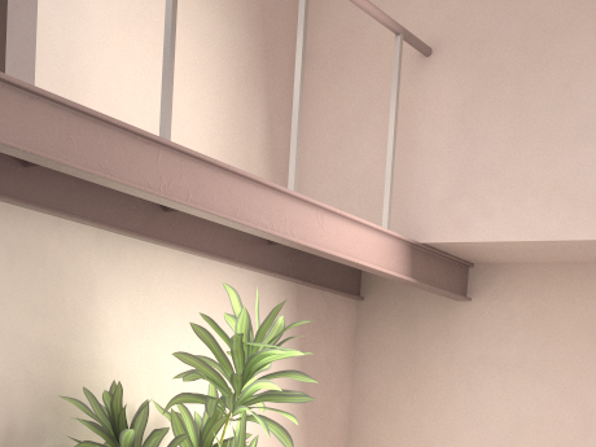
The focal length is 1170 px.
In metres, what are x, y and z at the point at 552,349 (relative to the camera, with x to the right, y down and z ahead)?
(1.39, 0.66, 6.46)

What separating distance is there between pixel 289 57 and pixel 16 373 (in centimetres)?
270

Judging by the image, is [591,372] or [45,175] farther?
[591,372]

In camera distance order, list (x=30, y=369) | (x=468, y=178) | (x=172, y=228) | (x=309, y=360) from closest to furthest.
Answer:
(x=30, y=369)
(x=172, y=228)
(x=468, y=178)
(x=309, y=360)

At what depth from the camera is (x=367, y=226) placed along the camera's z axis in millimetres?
5772

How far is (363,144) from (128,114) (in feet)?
4.66

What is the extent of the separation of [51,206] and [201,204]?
0.70 m

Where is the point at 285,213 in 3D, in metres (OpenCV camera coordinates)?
(-0.05, -0.03, 5.19)

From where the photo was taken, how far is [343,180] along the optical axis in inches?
258

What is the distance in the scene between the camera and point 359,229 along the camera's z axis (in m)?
5.73

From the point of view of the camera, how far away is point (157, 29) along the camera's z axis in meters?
5.83

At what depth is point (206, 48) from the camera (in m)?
6.14

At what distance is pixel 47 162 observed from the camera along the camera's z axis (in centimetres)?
400

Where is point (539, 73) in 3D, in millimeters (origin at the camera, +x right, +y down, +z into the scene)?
(1177, -700, 6070)

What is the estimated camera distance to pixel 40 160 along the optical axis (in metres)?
3.97

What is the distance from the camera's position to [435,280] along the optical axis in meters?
6.44

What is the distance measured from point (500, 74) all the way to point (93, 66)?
2.01 metres

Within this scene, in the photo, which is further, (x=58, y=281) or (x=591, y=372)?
(x=591, y=372)

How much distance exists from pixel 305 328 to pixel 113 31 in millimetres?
1917

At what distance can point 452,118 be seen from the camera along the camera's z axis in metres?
6.27

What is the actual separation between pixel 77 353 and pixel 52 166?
4.09ft

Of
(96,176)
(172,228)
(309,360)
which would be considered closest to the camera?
(96,176)

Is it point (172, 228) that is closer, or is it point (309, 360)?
point (172, 228)
